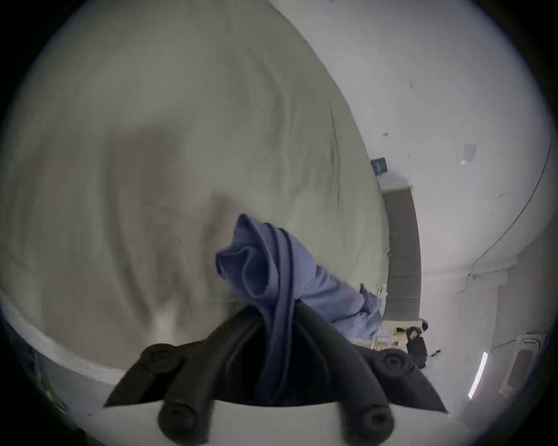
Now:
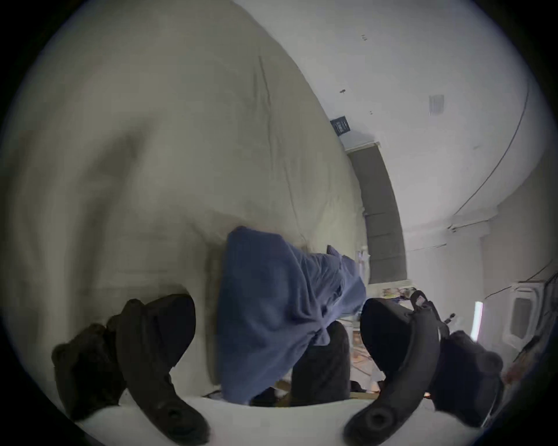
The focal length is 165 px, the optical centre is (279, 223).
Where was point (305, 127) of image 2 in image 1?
[347, 179]
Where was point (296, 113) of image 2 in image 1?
[343, 167]
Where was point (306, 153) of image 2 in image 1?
[345, 203]
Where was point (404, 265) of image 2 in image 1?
[418, 306]
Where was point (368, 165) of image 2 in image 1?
[400, 207]
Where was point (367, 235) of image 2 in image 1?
[388, 274]
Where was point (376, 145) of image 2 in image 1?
[409, 188]
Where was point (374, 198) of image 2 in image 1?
[400, 240]
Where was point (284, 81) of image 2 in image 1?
[336, 136]
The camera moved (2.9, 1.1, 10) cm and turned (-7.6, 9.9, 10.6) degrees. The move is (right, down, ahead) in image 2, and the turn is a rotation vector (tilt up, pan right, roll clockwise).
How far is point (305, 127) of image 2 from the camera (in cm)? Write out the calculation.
In image 1: (347, 179)
Lens distortion: too large to triangulate
Estimated depth ~ 33.4 cm
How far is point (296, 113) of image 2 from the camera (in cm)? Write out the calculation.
In image 1: (343, 167)
Lens distortion: too large to triangulate
Estimated depth ~ 30.8 cm
